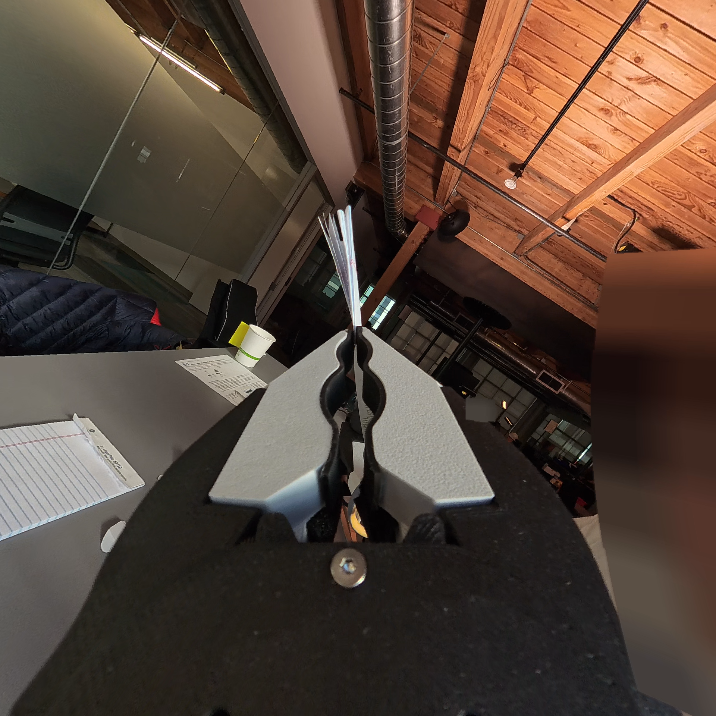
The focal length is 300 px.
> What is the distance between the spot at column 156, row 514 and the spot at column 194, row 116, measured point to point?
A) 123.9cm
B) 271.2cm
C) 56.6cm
B
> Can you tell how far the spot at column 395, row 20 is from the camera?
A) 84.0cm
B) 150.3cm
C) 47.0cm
B
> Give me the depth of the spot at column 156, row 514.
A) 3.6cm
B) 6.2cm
B
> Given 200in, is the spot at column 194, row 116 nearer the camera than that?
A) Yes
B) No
A
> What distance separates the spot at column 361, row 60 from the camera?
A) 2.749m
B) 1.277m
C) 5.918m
A
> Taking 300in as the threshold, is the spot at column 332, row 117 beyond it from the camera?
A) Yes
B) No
B
